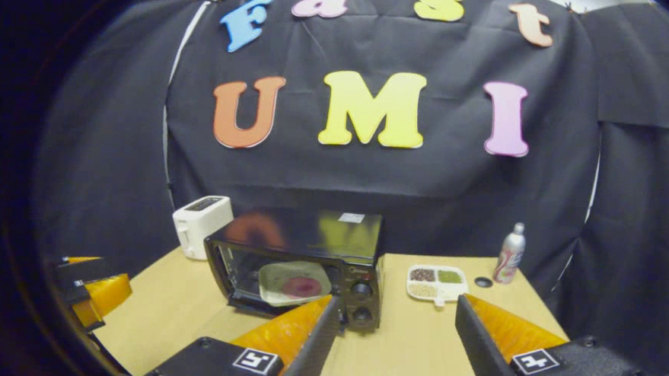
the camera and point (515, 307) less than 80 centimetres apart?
yep
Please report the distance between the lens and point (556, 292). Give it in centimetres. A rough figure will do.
Its depth is about 60 centimetres.
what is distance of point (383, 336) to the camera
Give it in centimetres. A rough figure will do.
41 centimetres.
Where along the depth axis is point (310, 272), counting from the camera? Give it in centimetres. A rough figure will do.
The depth is 52 centimetres.
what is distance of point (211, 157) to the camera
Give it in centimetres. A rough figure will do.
Around 92 centimetres.
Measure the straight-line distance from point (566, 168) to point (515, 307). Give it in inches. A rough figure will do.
23 inches
